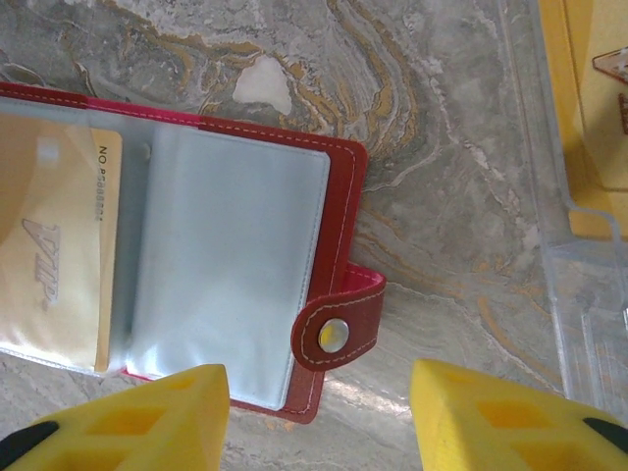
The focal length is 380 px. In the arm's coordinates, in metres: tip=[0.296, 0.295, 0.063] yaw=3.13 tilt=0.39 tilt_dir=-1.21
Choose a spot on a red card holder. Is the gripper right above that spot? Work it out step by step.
Red card holder: at (347, 293)
Spot straight below the gripper: (327, 356)
Gap right in the picture ≈ 0.006 m
Gap up in the picture ≈ 0.017 m
Picture right, in the arm's axes = (cos(yaw), sin(yaw)) = (cos(3.13), sin(3.13)) = (-1.000, 0.012)
Picture up, in the arm's axes = (-sin(yaw), cos(yaw)) = (-0.012, -1.000)
Move = gap right × picture right + gap up × picture up = 0.006 × (-1.000, 0.012) + 0.017 × (-0.012, -1.000) = (-0.006, -0.017) m
Target = tip + move = (0.296, 0.295) + (-0.006, -0.017) = (0.290, 0.278) m
Distance to move = √((-0.006)² + (-0.017)²) = 0.018 m
Lined up (within 0.02 m)? 0.018 < 0.02, so yes
